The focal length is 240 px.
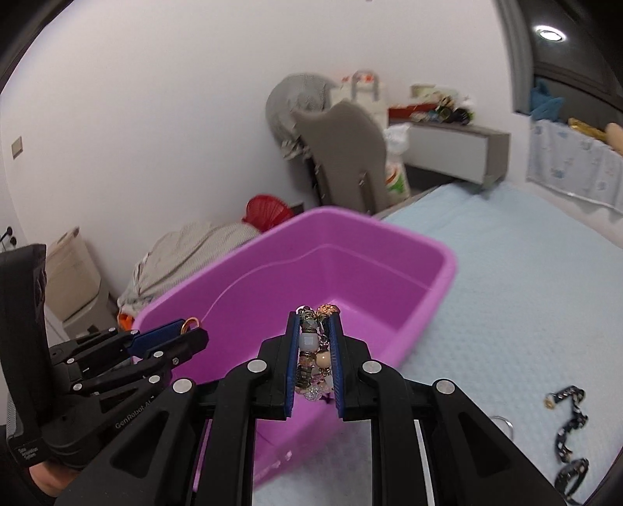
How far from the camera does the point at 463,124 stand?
0.75 meters

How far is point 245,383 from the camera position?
2.71 inches

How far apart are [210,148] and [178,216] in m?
0.38

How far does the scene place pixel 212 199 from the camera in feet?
3.73

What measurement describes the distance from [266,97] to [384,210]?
2.953ft

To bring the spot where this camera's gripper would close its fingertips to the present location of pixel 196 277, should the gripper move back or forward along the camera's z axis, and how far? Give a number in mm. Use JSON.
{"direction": "forward", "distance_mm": 158}

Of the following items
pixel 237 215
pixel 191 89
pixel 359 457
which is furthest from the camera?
pixel 237 215

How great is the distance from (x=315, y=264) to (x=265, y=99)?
1105 millimetres

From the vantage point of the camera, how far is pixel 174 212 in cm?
104.5

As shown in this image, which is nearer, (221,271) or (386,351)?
(386,351)

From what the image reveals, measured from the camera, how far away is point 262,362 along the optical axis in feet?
0.26

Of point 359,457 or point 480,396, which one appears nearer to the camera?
point 359,457

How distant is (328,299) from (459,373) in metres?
0.28

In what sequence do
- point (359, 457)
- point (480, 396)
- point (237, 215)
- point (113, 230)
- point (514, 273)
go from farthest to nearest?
point (237, 215), point (113, 230), point (514, 273), point (480, 396), point (359, 457)

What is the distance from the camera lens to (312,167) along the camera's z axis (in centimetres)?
114.6

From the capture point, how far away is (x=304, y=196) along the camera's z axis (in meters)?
1.46

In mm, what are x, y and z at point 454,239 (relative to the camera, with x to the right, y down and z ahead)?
(383, -71, 561)

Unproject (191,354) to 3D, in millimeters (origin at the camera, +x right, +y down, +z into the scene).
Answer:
(-87, 64, 147)

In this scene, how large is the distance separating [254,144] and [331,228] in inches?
39.55

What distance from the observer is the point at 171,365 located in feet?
0.41

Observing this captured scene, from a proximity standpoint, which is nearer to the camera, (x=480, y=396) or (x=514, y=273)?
(x=480, y=396)

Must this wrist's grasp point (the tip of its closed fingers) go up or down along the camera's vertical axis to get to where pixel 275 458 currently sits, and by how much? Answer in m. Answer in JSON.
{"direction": "down", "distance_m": 0.088}

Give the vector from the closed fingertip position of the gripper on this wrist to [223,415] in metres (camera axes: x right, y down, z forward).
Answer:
(-0.026, 0.006, -0.075)

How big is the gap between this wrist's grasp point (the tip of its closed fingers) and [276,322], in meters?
0.29

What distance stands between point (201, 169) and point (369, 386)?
124.1cm

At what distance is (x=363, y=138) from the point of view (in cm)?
66.7

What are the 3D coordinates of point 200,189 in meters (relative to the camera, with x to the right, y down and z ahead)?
(-0.570, -0.385, 1.079)
